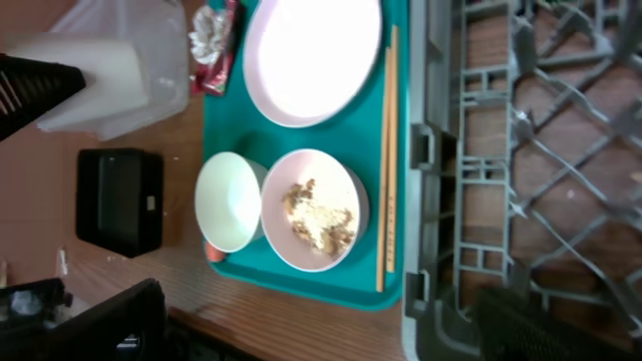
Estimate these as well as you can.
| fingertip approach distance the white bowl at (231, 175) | 31.7 cm |
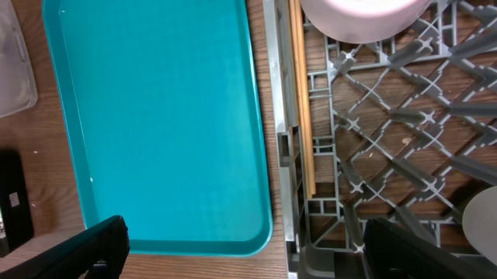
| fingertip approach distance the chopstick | 17.0 cm |
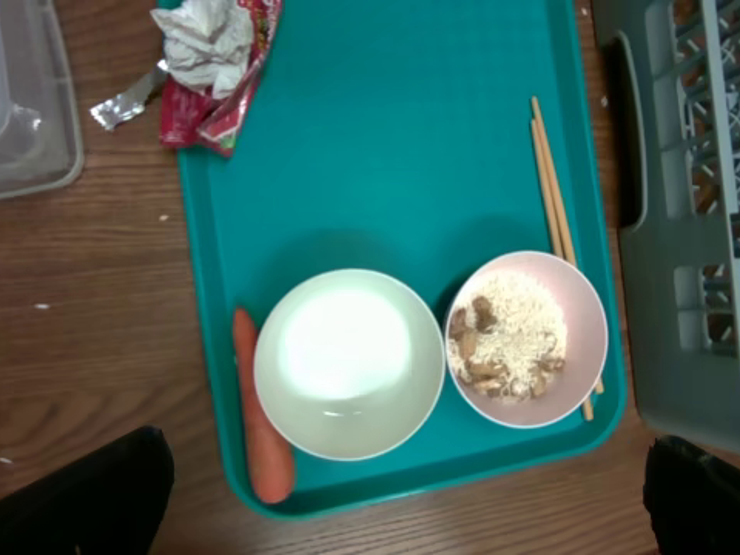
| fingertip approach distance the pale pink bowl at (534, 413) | 20.6 cm |
